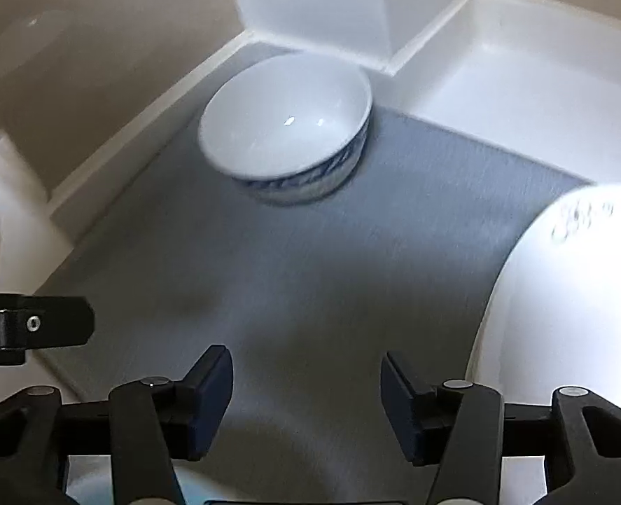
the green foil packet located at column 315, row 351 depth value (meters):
can't see any green foil packet
grey mat position in the image:
column 299, row 272
